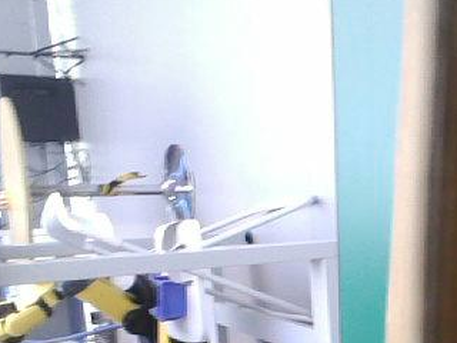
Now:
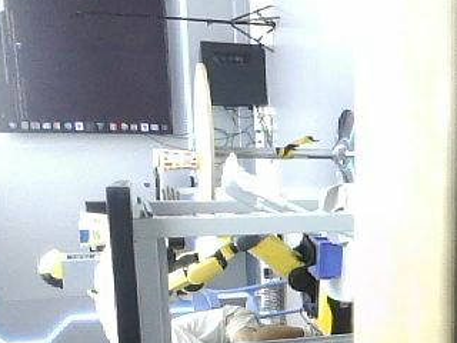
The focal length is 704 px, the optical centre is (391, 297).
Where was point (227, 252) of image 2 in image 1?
[51, 298]
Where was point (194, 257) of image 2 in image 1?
[12, 307]
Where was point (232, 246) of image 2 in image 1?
[56, 292]
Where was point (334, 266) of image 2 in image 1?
[179, 306]
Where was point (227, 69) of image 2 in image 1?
[32, 103]
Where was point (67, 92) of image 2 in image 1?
out of view
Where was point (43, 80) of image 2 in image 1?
out of view
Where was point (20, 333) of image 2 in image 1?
out of view
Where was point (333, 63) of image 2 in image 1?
[154, 95]
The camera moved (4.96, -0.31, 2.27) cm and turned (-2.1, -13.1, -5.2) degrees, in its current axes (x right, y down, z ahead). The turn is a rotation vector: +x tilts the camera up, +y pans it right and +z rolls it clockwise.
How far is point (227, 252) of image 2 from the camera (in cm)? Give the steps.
Match in image 1: (51, 298)
Lens distortion: small
With the camera's turn undone = (51, 298) rotated by (2.1, 13.1, 5.2) degrees = (234, 251)
Shift in x = 234 - 227 = 7 px, too small to triangulate
Depth ≈ 538.9 cm
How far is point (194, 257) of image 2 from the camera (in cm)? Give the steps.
Match in image 1: (12, 307)
Lens distortion: too large to triangulate
Depth ≈ 565.0 cm
